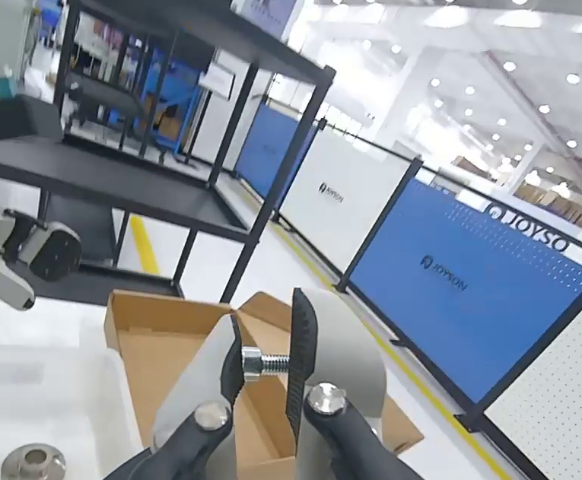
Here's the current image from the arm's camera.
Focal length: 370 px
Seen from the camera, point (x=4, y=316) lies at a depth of 0.47 m.
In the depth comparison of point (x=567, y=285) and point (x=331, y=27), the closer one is point (x=567, y=285).
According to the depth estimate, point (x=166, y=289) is 0.97 m from the camera.
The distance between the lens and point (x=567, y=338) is 1.62 m.
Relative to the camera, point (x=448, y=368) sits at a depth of 2.01 m.
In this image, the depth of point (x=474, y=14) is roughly 4.38 m.
